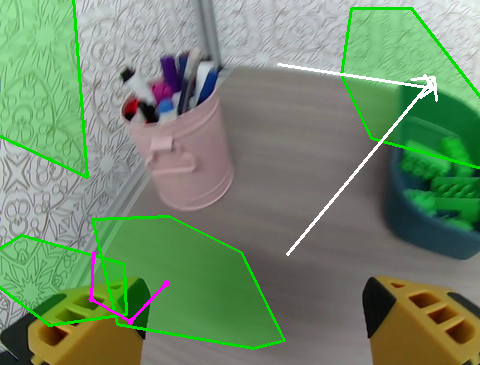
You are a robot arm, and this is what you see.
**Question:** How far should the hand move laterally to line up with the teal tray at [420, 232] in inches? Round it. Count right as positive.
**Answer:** +6

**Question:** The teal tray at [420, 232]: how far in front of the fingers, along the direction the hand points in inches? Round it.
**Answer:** 3

